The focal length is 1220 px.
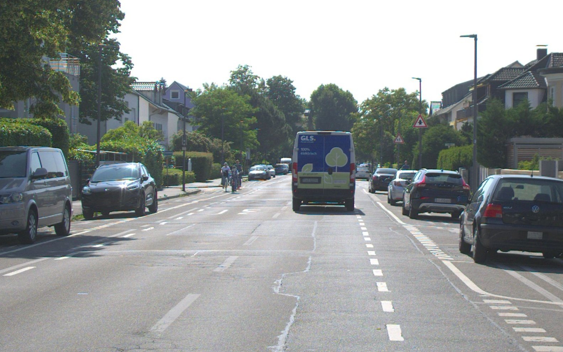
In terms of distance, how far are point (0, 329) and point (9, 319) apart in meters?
0.67

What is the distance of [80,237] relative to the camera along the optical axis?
24.9 metres

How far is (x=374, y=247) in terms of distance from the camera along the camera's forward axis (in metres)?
22.2

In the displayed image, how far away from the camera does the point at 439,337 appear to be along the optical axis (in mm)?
10761

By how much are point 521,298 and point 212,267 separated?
15.8 feet

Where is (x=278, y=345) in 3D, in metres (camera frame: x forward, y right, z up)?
(10.17, -0.02, -1.40)

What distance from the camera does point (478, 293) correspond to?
14.8 m

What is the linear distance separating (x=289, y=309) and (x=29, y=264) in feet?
21.7

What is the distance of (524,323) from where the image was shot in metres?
12.0

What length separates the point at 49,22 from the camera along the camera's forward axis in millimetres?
32292

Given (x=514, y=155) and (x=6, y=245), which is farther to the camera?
(x=514, y=155)

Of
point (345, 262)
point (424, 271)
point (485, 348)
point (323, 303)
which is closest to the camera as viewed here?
point (485, 348)

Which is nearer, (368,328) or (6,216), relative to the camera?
(368,328)

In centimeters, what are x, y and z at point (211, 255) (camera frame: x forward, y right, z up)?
(1999, -114, -130)

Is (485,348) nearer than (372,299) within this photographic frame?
Yes

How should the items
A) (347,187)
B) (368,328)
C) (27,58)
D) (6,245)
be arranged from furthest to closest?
(347,187) → (27,58) → (6,245) → (368,328)

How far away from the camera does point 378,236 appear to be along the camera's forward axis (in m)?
25.6

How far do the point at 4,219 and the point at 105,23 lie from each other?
7.25 meters

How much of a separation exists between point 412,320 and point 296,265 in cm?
604

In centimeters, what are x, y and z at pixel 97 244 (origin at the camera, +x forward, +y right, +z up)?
(2262, -341, -126)

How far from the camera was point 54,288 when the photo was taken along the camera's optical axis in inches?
567

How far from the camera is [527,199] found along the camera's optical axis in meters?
18.9

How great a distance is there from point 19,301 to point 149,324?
2.49 meters
